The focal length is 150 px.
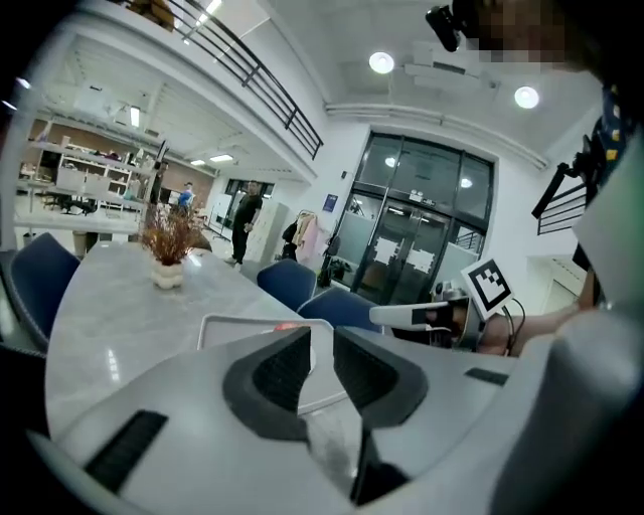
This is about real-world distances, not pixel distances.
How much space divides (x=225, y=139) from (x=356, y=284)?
4.75 metres

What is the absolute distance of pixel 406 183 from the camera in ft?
10.71

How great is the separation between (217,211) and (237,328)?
6.15 m

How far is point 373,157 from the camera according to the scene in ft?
11.78

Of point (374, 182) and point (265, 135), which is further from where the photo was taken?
point (374, 182)

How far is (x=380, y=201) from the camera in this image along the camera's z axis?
349.4 centimetres

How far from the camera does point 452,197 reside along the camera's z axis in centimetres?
280.4

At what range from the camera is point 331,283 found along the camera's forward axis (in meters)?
3.85

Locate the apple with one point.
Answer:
(286, 327)

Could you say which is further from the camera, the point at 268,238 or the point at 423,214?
the point at 268,238

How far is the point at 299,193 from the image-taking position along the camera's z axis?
13.223ft

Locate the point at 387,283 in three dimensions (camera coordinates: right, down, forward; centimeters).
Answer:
(155.4, 66.5, 336.4)

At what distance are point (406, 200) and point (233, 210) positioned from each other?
18.891 ft

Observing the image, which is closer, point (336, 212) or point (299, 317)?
point (299, 317)

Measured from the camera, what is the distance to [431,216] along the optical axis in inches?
118.16

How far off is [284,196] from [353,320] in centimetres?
428.9

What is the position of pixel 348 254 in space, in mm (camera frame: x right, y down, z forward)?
(684, 2, 3794)

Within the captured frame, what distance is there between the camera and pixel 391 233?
3363mm
